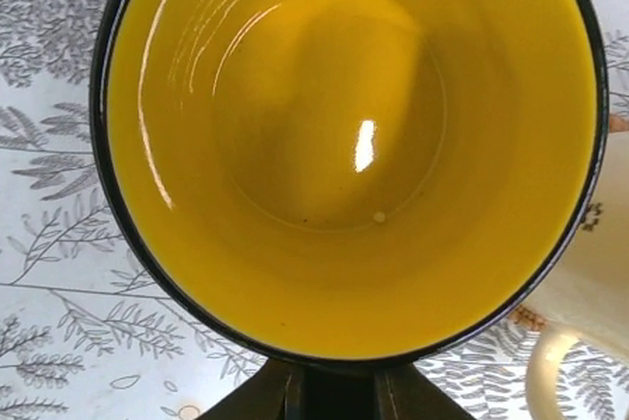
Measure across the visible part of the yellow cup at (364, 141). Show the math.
True size ≈ 8.8 cm
Endpoints: (94, 141), (603, 141)
Apparent size = 603 - 94 = 509 px
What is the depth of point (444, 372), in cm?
24.5
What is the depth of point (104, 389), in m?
0.221
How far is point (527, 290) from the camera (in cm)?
10.0
